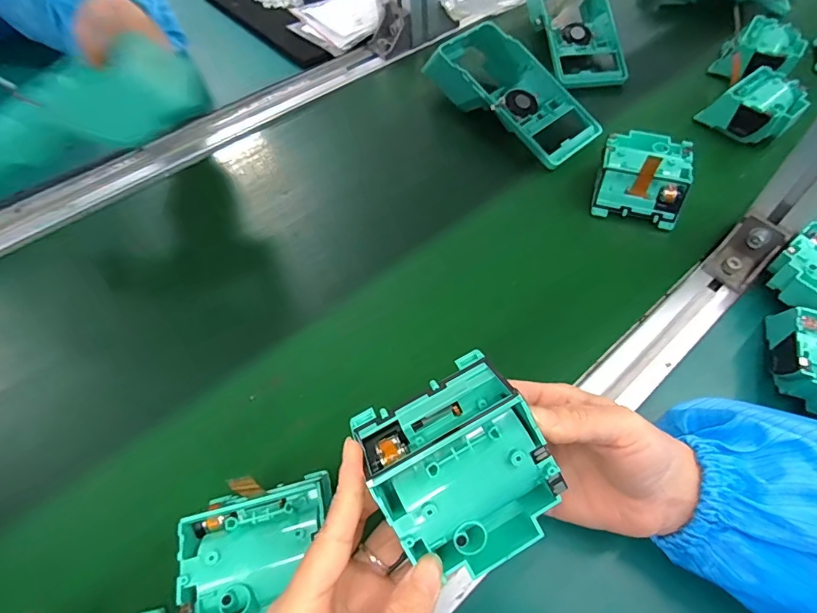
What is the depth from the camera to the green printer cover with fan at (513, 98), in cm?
48.7
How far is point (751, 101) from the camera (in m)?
0.463
